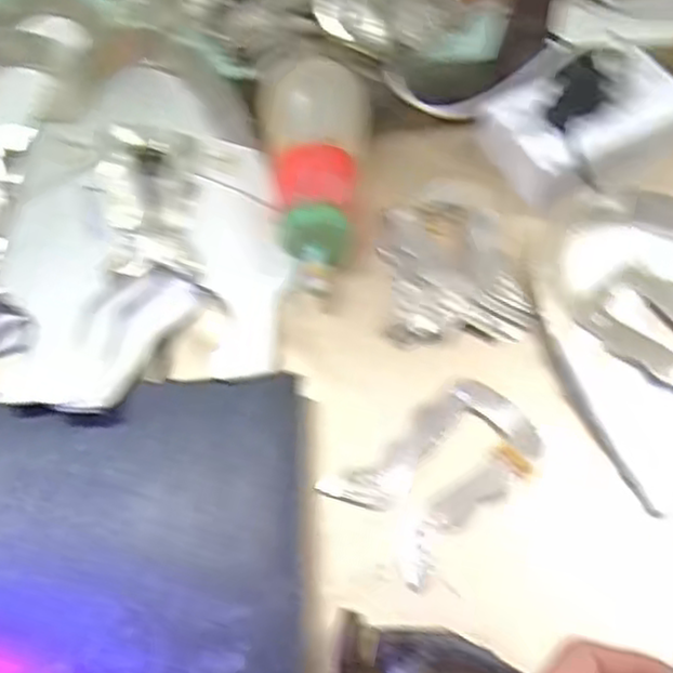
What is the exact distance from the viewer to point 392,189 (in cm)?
50.8

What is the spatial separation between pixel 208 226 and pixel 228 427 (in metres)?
0.149

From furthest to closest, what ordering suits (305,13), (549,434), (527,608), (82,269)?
(305,13)
(82,269)
(549,434)
(527,608)

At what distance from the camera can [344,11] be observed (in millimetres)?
523

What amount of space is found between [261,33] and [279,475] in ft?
0.999

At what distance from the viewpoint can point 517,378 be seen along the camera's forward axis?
0.446 meters

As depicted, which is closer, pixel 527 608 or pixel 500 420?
pixel 527 608

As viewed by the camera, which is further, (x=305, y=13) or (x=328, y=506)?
(x=305, y=13)

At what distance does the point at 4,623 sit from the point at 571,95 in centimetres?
43.2

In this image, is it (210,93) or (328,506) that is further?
(210,93)

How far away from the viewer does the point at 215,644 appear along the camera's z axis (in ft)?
1.184

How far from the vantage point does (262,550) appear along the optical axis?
386 mm

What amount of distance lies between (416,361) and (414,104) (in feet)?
0.604

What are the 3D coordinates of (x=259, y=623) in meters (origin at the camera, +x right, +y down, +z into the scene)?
(-0.036, 0.134, 0.364)

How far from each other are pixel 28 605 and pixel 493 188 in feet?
1.189

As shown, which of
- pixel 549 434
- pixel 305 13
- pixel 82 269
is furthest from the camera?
pixel 305 13

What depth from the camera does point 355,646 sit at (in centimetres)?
35.7

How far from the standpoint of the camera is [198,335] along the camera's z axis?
47.2cm

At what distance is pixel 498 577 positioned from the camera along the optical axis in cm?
39.5

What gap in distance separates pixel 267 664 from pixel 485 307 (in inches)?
9.20

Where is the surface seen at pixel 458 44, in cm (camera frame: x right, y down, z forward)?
(8.3, -19.9, 53.6)

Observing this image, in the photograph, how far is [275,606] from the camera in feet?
1.217

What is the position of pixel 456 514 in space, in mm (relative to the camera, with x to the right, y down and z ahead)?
(63, 94, 413)
